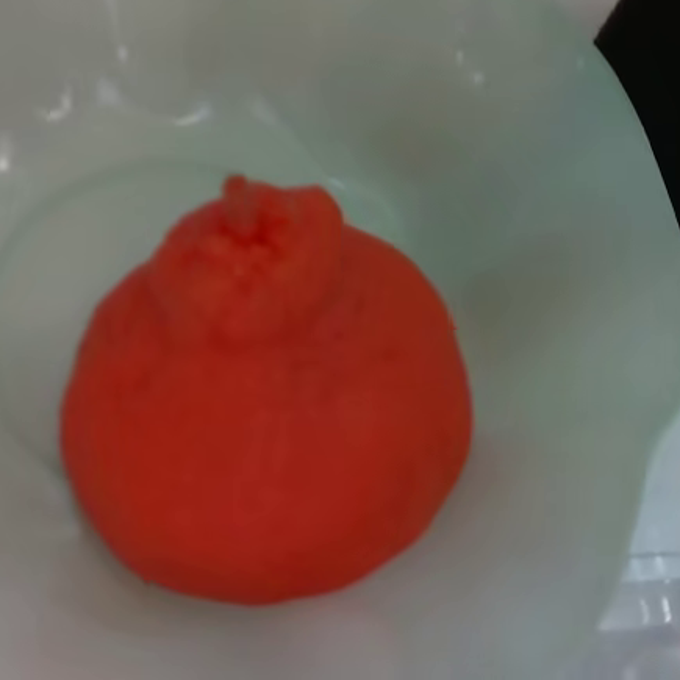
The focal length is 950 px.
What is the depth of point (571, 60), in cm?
23.5
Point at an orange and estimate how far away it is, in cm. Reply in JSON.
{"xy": [264, 416], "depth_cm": 16.7}
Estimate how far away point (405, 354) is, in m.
0.181
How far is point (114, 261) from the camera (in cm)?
23.7
